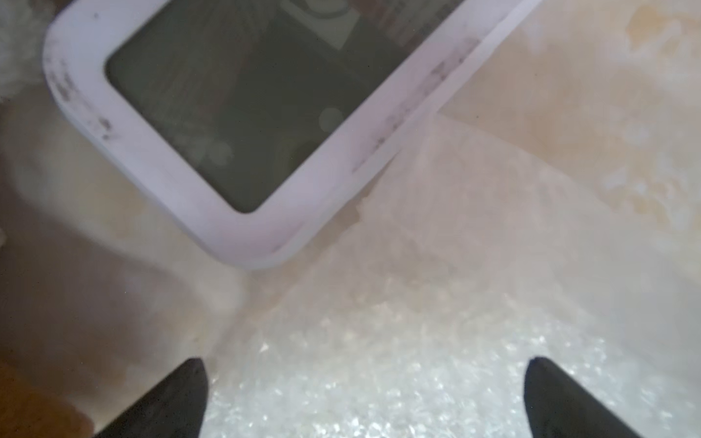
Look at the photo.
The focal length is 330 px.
Operator: Measured from the camera, is the point at (415, 317) farther than the point at (33, 33)?
Robot: yes
Operator: Measured from the camera, is the point at (202, 31) farther than the point at (32, 379)?
Robot: no
Operator: Measured from the camera, is the point at (641, 235) farther than the point at (355, 122)?
Robot: yes
Operator: how far away is the point at (543, 20) from the camera in this shot
Robot: roughly 5.4 in
Operator: How far is the point at (202, 31) from the point at (543, 20)?
Robot: roughly 5.5 in
